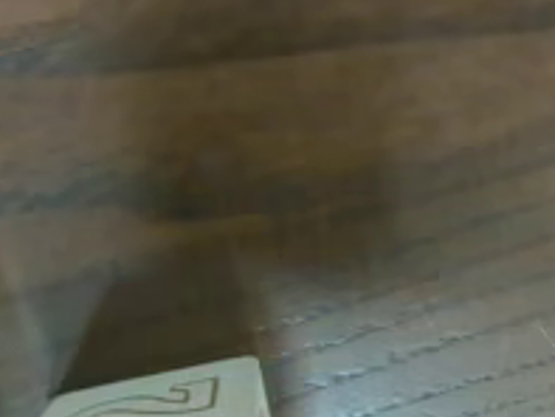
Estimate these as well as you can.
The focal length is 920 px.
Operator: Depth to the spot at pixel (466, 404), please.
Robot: About 133 millimetres
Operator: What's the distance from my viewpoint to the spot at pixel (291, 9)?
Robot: About 127 millimetres
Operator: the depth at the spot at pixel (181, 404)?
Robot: About 117 millimetres
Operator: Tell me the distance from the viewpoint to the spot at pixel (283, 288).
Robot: About 131 millimetres
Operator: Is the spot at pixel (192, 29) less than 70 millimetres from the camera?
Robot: No
